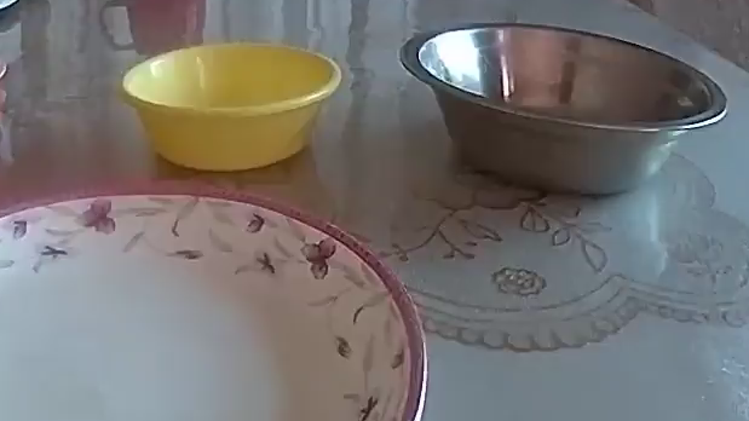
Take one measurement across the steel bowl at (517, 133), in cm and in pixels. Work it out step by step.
Physical size ≈ 12.3 cm
Opposite edges: (424, 82), (682, 134)
Apparent size = sqrt((682 - 424)^2 + (134 - 82)^2) = 263 px
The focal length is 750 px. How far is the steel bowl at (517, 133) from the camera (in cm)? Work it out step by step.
Distance = focal length * physical size / apparent size = 750 * 12.3 / 263 = 35.1 cm
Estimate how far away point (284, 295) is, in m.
0.264
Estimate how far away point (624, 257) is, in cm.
32.4
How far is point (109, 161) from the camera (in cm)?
36.9
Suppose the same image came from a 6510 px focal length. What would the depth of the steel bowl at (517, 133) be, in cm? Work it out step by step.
Distance = focal length * physical size / apparent size = 6510 * 12.3 / 263 = 304.5 cm
